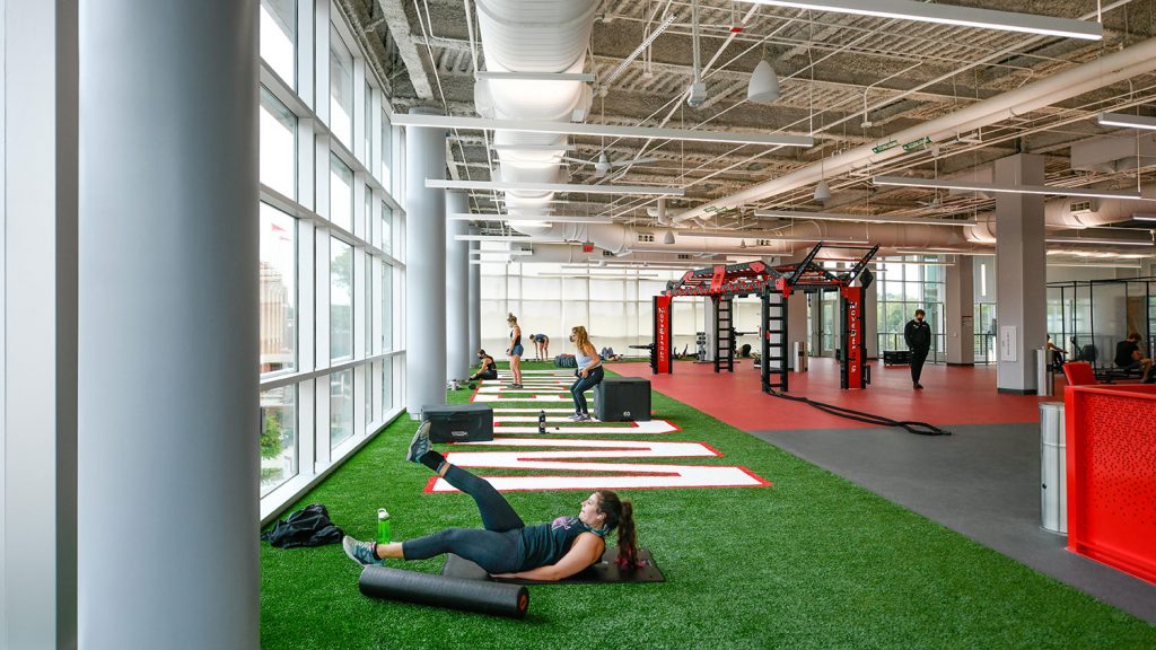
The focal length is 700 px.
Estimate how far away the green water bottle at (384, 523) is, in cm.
455.9
